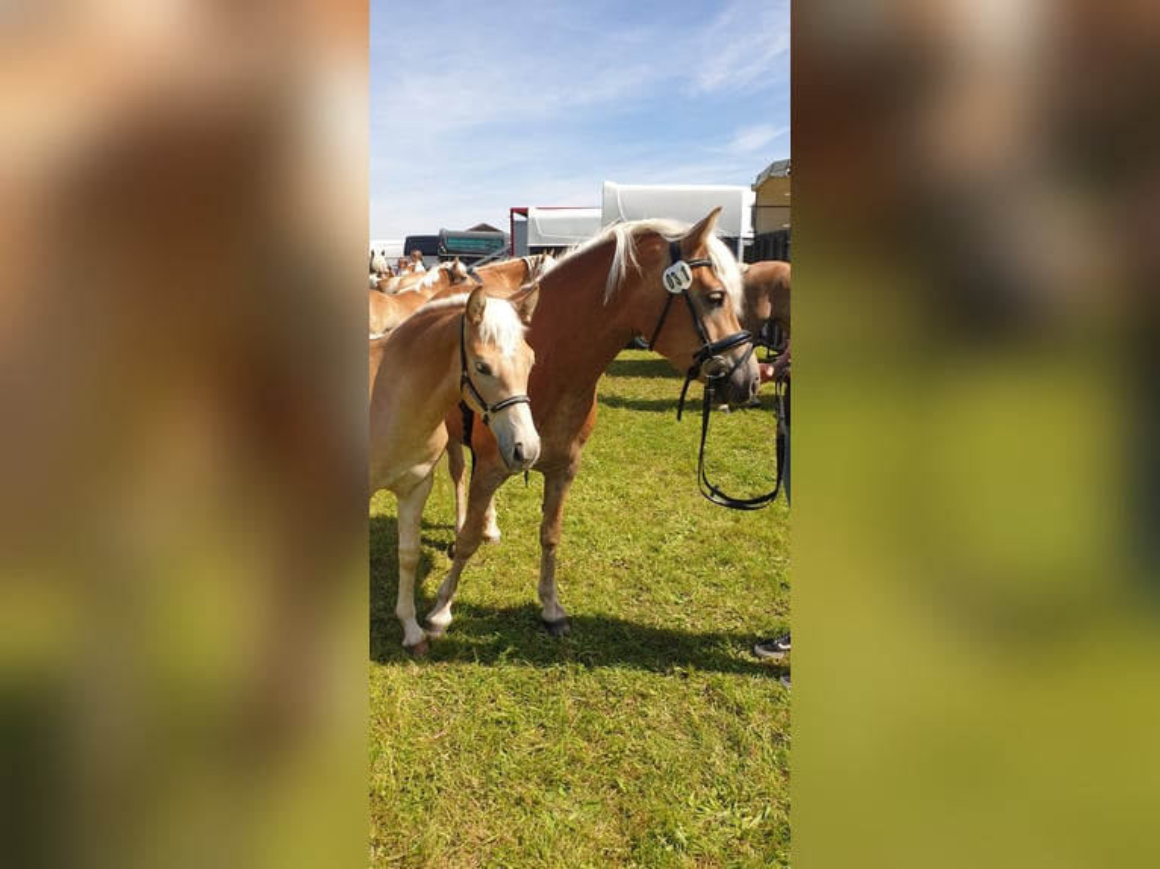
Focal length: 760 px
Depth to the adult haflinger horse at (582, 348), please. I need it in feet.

Maybe 9.6 ft.

